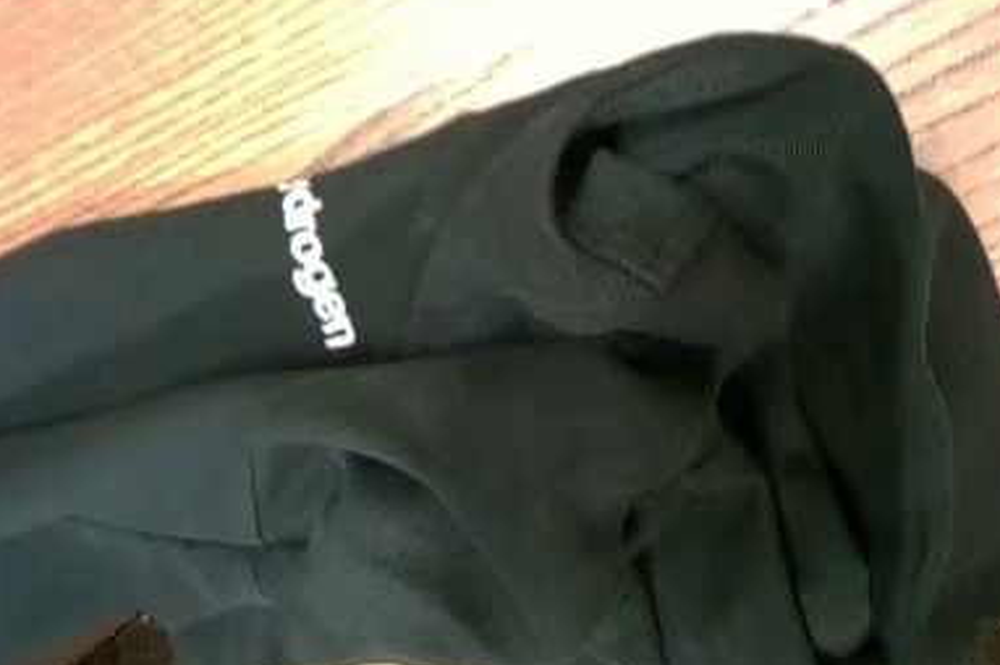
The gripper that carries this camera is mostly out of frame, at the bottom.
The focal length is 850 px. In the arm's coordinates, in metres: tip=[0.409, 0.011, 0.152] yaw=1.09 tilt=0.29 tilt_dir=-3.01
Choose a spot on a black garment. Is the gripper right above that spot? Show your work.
Black garment: pixel (660, 462)
Spot straight below the gripper: (658, 379)
Gap right in the picture ≈ 0.001 m
Gap up in the picture ≈ -0.022 m
Picture right, in the arm's axes = (cos(yaw), sin(yaw)) = (cos(1.09), sin(1.09)) = (0.462, 0.887)
Picture up, in the arm's axes = (-sin(yaw), cos(yaw)) = (-0.887, 0.462)
Move = gap right × picture right + gap up × picture up = 0.001 × (0.462, 0.887) + (-0.022) × (-0.887, 0.462) = (0.020, -0.009) m
Target = tip + move = (0.409, 0.011) + (0.020, -0.009) = (0.429, 0.002) m
Distance to move = √(0.020² + (-0.009)²) = 0.022 m
Lined up (within 0.02 m)? 0.022 ≥ 0.02, so no
